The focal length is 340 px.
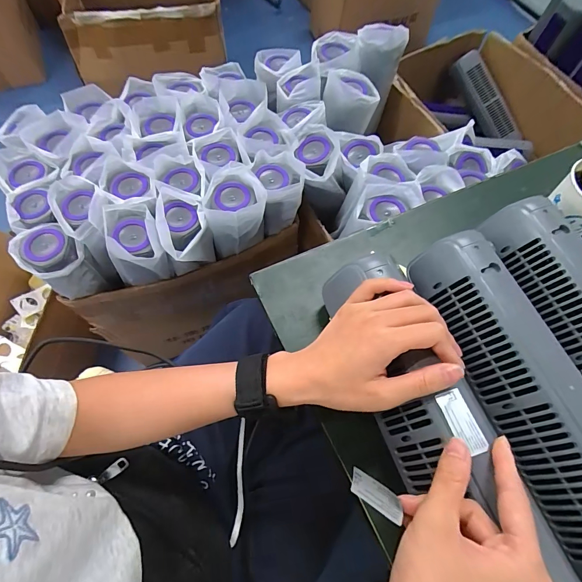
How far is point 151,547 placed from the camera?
0.980 ft

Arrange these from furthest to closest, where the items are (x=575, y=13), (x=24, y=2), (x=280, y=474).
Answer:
(x=24, y=2)
(x=575, y=13)
(x=280, y=474)

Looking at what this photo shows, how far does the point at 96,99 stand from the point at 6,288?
68.3cm

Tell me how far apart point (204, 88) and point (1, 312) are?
0.893m

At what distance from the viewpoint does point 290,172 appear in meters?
0.628

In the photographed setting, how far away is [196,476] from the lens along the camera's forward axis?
0.402 m

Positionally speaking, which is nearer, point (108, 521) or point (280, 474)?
point (108, 521)

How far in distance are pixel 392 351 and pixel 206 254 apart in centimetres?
43.8

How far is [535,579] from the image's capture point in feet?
0.588

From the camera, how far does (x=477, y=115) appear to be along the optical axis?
1.083 m

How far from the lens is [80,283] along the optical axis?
567 mm

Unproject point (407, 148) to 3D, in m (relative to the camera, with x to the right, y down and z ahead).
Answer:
(0.215, -0.264, 0.642)

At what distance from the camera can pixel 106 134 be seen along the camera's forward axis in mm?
616

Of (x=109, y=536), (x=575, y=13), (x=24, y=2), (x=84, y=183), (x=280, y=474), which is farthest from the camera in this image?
(x=24, y=2)

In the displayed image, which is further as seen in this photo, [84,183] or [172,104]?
[172,104]

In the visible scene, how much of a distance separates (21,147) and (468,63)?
1.191m

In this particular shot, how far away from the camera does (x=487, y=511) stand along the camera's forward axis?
22.5 cm

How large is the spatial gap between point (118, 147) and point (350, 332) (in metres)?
0.563

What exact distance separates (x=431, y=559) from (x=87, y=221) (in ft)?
1.934

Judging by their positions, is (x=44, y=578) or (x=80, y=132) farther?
(x=80, y=132)

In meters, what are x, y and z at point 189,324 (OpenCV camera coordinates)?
(-0.248, 0.081, 0.802)

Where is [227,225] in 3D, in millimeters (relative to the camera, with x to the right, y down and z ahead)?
(-109, -110, 565)

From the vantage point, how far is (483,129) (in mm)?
1076
